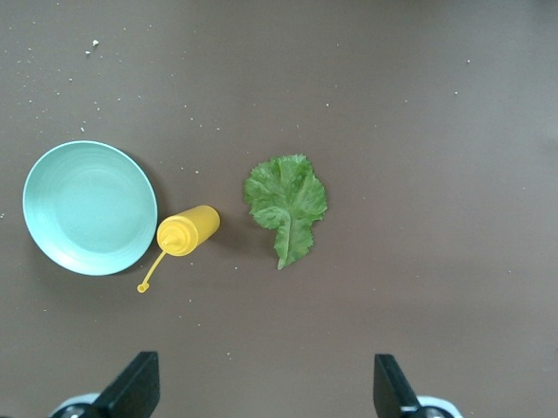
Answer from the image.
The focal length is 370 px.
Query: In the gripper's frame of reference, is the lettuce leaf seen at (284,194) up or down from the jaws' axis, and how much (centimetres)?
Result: 6.6 up
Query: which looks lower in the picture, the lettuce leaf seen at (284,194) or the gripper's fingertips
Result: The gripper's fingertips
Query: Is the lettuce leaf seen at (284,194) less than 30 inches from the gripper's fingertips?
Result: Yes
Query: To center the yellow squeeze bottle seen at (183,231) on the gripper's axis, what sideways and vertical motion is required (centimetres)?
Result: 11.1 to the left, then 2.8 up
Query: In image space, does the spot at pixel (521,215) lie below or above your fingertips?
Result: Above
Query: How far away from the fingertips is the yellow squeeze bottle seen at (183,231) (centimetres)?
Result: 27.6
